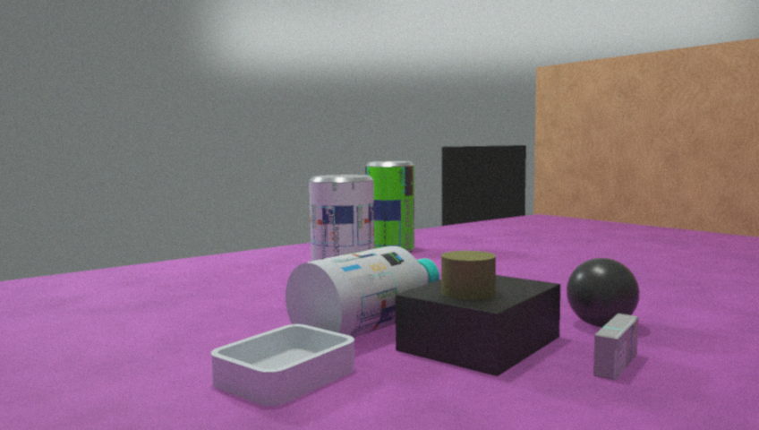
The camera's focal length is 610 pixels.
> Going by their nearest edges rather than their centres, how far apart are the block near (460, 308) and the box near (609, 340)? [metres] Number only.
0.044
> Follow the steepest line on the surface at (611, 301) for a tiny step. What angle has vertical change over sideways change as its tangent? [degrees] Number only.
89
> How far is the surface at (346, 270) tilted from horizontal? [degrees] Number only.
35
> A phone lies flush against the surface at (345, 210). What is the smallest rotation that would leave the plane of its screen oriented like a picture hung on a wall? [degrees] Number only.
0
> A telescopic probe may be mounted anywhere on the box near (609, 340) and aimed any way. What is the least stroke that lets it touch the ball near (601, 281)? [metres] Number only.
0.034
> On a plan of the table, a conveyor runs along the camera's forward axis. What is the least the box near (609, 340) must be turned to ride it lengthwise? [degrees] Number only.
35
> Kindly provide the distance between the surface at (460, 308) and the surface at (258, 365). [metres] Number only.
0.138
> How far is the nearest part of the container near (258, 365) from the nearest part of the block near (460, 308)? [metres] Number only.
0.042
